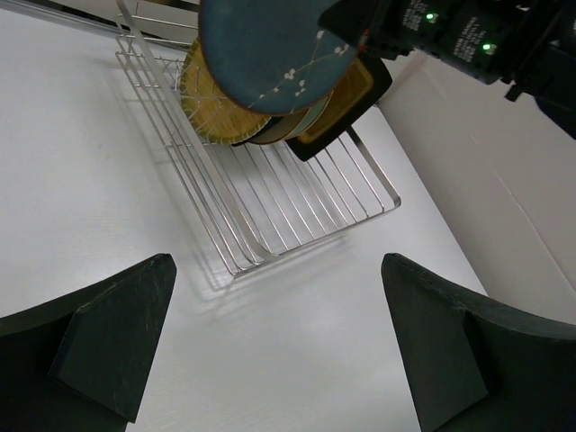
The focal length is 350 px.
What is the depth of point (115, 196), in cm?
40.9
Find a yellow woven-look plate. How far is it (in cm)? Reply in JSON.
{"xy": [219, 121], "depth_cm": 49.8}
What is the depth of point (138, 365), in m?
0.116
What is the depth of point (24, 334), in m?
0.068
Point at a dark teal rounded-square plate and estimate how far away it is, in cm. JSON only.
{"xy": [271, 58], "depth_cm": 42.0}
